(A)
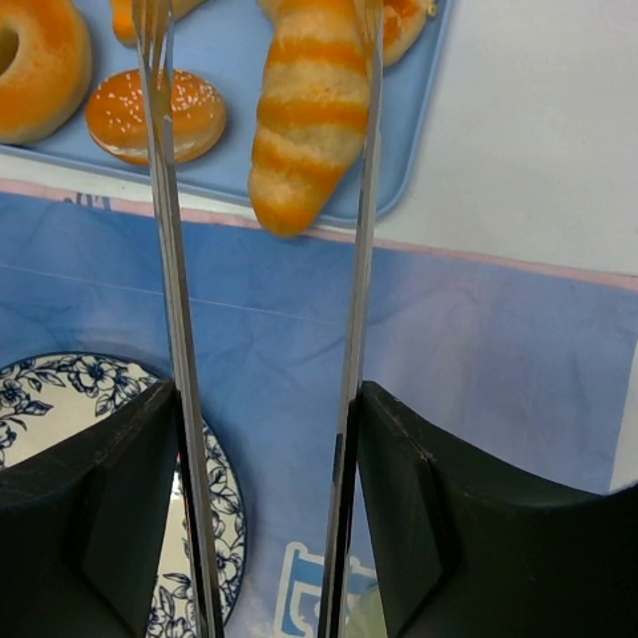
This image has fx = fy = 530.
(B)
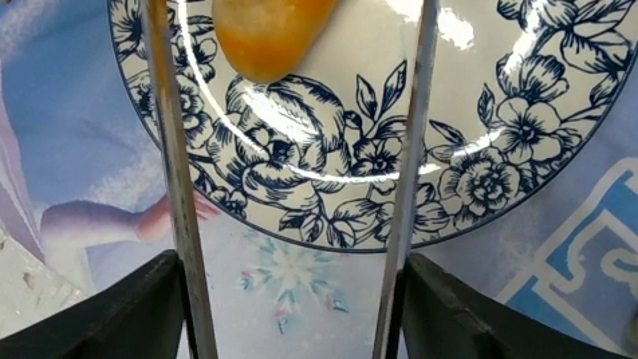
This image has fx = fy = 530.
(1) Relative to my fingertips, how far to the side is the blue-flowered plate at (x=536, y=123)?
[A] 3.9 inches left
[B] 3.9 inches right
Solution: [B] 3.9 inches right
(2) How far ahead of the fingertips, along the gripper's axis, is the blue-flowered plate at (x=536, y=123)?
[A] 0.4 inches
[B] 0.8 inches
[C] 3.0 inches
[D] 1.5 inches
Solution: [C] 3.0 inches
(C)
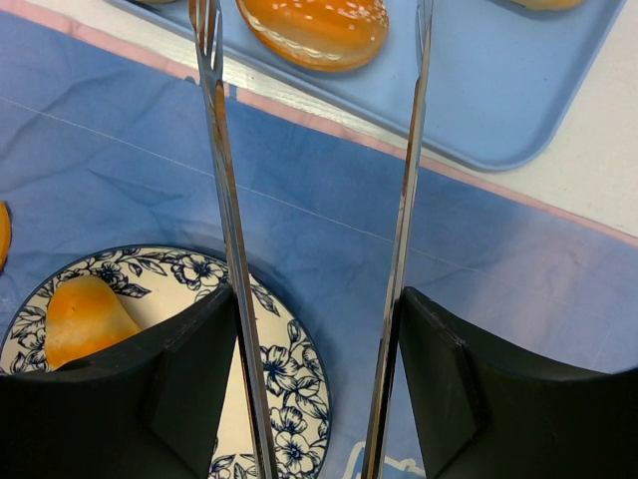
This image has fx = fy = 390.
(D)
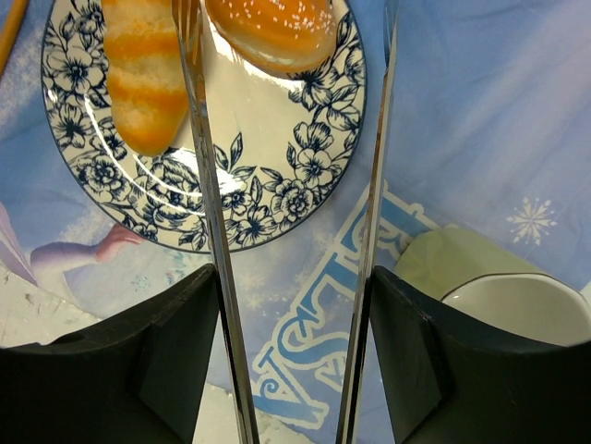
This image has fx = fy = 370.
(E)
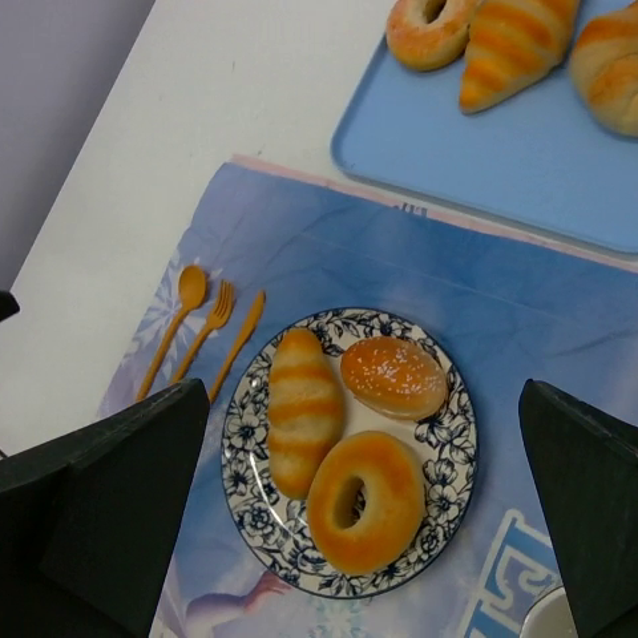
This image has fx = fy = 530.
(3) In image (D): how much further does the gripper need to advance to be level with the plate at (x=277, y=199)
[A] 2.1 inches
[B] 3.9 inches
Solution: [B] 3.9 inches
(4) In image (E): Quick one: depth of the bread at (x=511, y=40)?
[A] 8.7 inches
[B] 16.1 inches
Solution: [B] 16.1 inches
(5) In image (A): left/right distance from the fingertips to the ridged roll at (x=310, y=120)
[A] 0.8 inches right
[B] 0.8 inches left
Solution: [A] 0.8 inches right
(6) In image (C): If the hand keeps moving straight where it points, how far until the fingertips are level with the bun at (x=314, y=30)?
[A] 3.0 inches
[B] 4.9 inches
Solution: [B] 4.9 inches
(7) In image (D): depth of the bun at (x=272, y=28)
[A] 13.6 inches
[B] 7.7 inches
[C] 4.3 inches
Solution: [B] 7.7 inches
